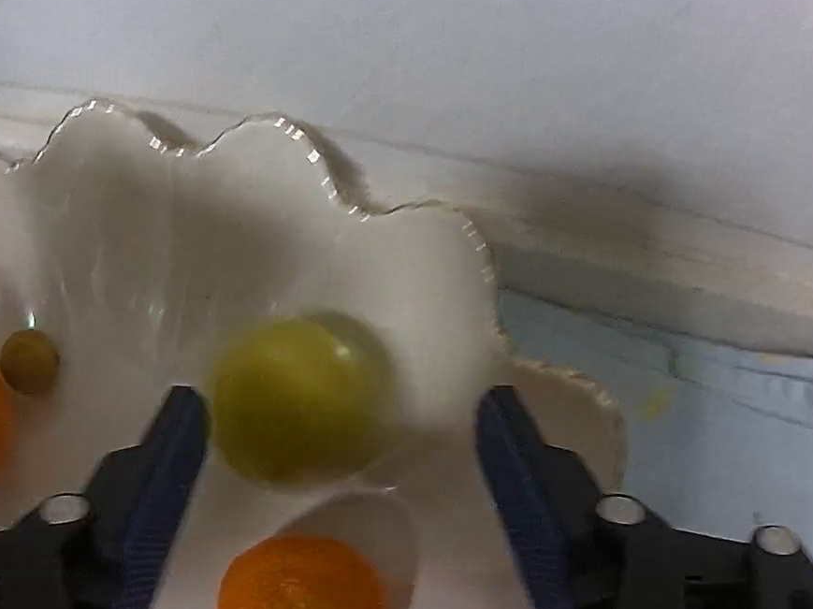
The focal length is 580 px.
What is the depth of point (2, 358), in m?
0.178
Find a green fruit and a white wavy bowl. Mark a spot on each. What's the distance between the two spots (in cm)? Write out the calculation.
Green fruit: pixel (298, 392), depth: about 15.9 cm
White wavy bowl: pixel (143, 249), depth: about 18.9 cm
Gap across the image: about 6.8 cm
Depth gap = 18.9 - 15.9 = 3.0 cm
Total distance = sqrt(gap across the image^2 + depth gap^2) = sqrt(6.8^2 + 3.0^2) = 7.4 cm
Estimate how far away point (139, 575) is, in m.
0.072
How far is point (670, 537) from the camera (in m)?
0.066
